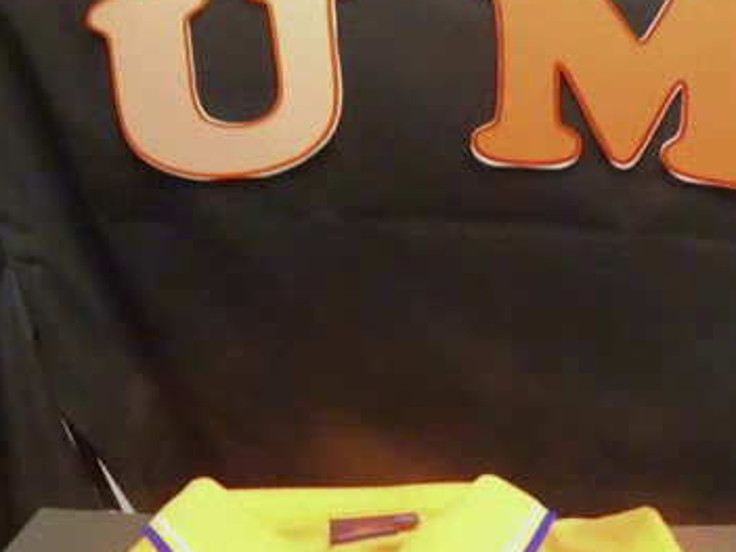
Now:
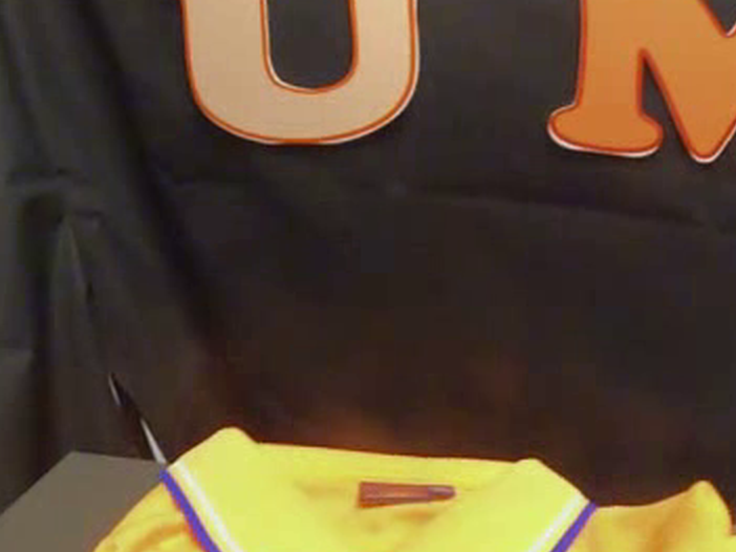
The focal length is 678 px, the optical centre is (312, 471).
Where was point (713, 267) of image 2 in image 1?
[641, 270]
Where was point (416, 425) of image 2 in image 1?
[365, 444]
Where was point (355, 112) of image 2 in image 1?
[283, 143]
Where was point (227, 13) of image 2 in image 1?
[152, 51]
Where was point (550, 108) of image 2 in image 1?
[471, 126]
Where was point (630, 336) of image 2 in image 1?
[565, 343]
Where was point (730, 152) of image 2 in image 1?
[649, 155]
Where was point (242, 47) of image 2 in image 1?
[169, 84]
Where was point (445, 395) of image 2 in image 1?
[391, 414]
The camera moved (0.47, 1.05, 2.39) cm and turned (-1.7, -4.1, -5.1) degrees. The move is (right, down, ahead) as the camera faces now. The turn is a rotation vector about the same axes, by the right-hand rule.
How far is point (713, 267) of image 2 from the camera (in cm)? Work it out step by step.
Match in image 1: (641, 270)
Lens distortion: too large to triangulate
Depth ~ 63.4 cm
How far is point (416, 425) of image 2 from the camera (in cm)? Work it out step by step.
Match in image 1: (365, 444)
Lens distortion: too large to triangulate
Depth ~ 88.2 cm
